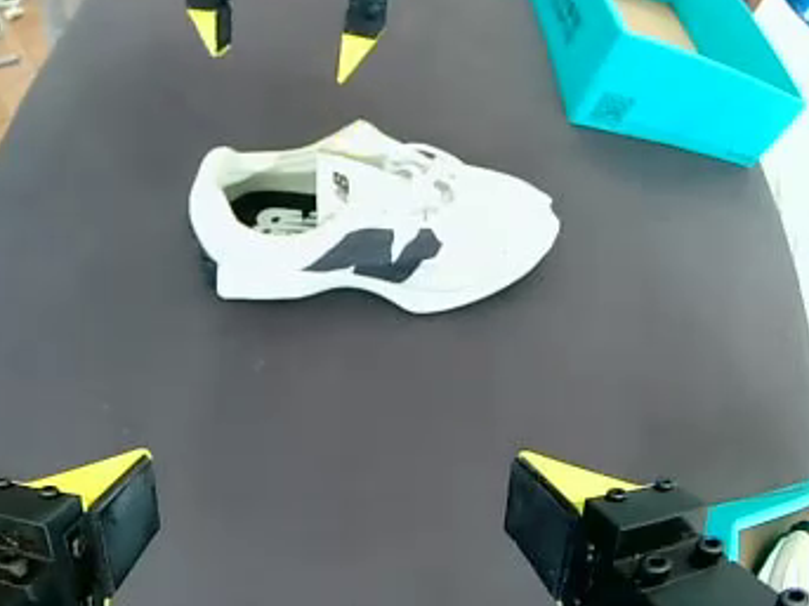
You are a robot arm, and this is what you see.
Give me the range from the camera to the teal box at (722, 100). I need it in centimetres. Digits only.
39.6
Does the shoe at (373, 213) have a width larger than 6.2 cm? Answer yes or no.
Yes.
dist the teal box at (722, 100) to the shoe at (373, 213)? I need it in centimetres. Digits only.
43.5
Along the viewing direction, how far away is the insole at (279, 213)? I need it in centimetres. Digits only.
38.1
